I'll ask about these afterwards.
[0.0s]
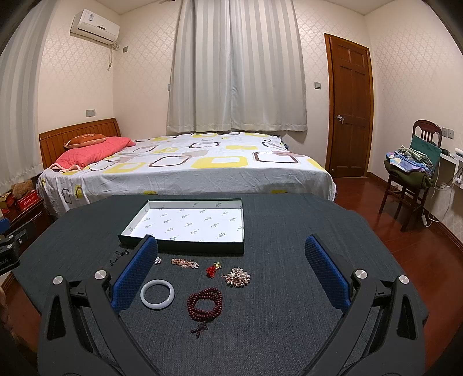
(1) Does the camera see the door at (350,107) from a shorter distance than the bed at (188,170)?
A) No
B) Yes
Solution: A
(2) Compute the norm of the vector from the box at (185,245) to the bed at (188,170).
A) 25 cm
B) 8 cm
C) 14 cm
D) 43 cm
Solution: D
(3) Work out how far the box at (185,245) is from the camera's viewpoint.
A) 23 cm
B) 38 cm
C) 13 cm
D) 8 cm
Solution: B
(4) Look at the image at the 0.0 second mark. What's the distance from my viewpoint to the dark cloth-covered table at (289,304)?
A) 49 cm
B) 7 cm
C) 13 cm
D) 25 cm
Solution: D
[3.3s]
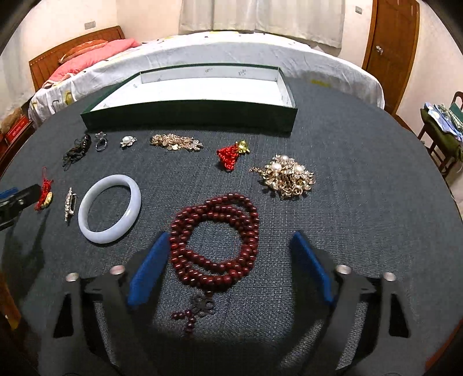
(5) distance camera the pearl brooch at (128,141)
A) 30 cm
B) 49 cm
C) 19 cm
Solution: C
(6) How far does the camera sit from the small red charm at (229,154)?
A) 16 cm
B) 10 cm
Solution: A
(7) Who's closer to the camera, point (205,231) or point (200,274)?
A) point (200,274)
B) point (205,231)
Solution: A
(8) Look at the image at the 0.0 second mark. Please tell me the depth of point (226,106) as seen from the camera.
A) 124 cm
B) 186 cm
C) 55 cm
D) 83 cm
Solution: B
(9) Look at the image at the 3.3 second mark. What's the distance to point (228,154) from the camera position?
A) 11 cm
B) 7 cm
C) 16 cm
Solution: C
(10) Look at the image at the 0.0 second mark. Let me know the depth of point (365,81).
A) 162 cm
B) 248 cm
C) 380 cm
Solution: A
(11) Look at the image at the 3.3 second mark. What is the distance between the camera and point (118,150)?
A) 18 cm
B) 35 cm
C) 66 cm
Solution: A
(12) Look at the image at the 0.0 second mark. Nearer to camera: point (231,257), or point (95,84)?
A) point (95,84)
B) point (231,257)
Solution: B
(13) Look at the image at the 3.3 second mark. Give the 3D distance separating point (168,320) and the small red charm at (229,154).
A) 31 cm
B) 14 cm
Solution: B
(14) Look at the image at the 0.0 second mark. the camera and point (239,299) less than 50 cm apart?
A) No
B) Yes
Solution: B
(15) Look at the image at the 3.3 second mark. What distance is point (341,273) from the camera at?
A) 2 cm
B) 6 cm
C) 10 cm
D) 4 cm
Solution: B
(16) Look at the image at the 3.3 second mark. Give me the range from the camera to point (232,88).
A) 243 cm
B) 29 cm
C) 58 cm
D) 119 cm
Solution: B
